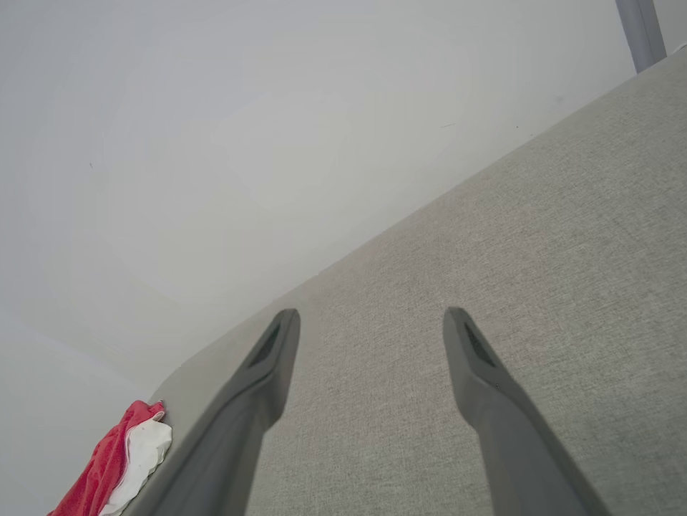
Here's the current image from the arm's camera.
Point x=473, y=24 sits 47 cm from the camera.
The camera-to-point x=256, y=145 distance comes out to 58 cm.
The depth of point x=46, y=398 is 88 cm.
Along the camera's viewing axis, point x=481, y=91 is 51 cm out.
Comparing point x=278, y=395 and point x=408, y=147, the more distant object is point x=408, y=147.
